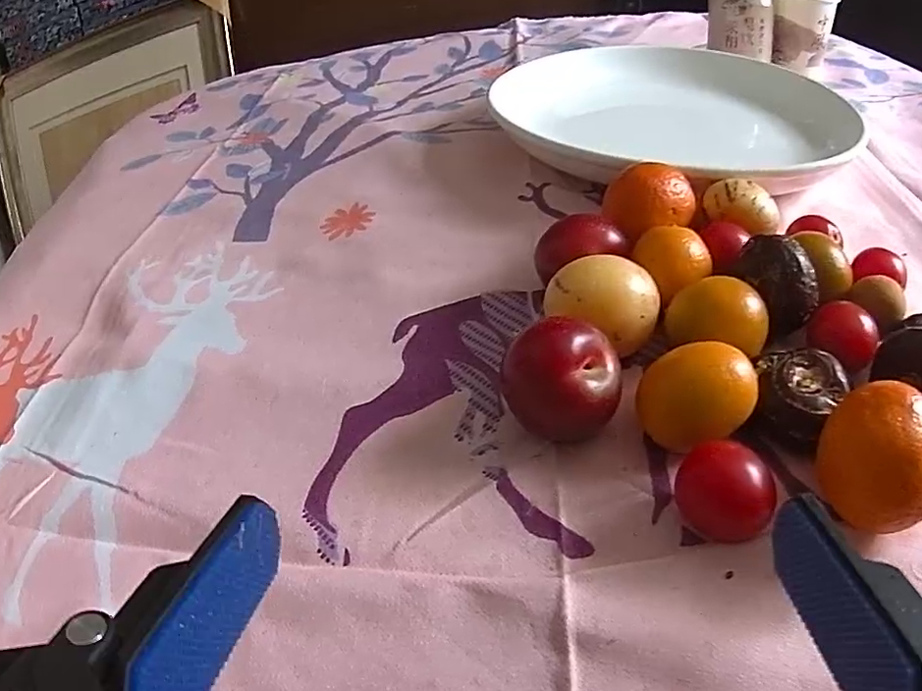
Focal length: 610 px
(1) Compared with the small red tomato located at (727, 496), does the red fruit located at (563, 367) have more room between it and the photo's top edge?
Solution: No
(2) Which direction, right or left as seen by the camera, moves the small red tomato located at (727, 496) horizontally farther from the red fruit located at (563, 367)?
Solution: Right
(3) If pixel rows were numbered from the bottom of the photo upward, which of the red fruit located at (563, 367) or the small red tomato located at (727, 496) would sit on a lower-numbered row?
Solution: The small red tomato
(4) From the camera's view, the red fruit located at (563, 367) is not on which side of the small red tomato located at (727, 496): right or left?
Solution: Right
